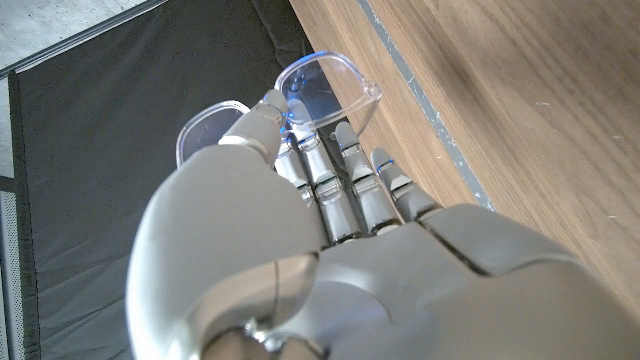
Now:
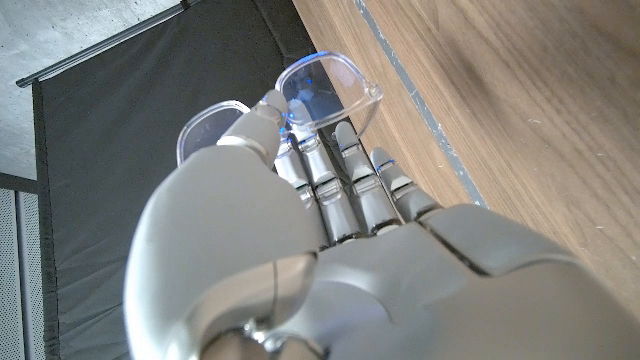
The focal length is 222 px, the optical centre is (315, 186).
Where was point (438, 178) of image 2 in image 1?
[436, 170]
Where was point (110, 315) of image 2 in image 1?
[95, 318]
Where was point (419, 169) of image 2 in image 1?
[416, 162]
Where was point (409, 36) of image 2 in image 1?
[406, 19]
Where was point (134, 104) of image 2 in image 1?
[118, 98]
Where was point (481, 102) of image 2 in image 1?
[484, 86]
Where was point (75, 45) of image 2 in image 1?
[54, 35]
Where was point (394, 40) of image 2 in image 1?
[390, 24]
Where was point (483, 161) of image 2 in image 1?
[485, 150]
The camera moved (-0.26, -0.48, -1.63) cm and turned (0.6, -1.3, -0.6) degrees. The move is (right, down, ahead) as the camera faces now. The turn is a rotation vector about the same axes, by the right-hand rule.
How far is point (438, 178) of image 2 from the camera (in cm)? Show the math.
Match in image 1: (436, 170)
Lens distortion: small
Without the rotation = (436, 170) rotated by (-0.6, 1.3, 0.6) degrees = (443, 173)
Disparity in x = 443 − 438 = 5 px, too small to triangulate
Estimated depth ≈ 33.0 cm
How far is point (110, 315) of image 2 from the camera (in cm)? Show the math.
Match in image 1: (95, 318)
Lens distortion: small, but non-square pixels can throw off triangulation
Estimated depth ≈ 48.4 cm
